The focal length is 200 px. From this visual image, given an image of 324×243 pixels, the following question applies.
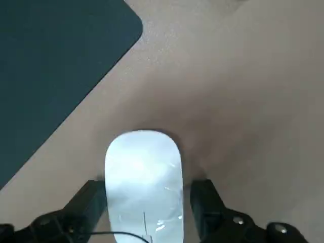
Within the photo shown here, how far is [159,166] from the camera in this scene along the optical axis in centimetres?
13.9

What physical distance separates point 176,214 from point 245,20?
0.482 ft

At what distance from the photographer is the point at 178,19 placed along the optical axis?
0.451 ft

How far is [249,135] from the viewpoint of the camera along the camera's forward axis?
150 mm

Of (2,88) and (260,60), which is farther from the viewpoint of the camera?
(2,88)

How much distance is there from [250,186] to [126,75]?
0.133 metres

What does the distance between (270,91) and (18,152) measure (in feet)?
0.701

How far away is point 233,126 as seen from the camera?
150 millimetres

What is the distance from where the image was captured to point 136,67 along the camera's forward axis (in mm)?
147

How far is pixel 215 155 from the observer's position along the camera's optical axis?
15.6cm

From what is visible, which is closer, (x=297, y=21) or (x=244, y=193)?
(x=297, y=21)

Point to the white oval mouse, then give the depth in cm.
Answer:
(144, 177), 14.1 cm

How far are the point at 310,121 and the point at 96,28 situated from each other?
0.173m

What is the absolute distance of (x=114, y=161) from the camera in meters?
0.140

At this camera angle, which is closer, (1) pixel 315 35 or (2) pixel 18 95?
(1) pixel 315 35

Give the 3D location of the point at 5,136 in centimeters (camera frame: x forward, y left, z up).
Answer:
(16.8, 13.7, -1.1)

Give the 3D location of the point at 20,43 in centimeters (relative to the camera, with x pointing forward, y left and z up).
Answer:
(15.0, 11.0, 6.2)

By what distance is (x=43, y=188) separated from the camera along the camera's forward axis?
0.177 m
